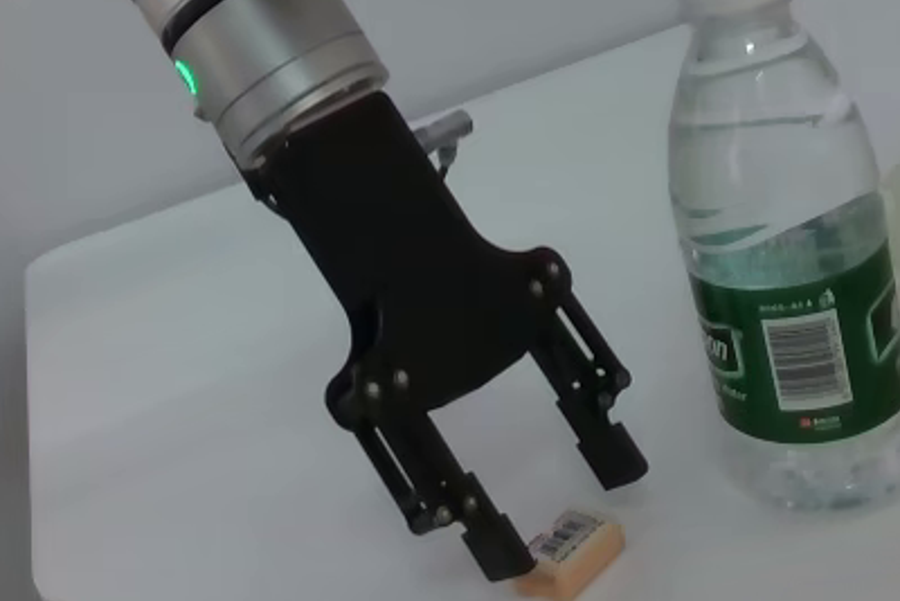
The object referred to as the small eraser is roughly 0.04 m long.
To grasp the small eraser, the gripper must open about 0.02 m.
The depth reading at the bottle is 0.39 m.
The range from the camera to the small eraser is 0.42 m.
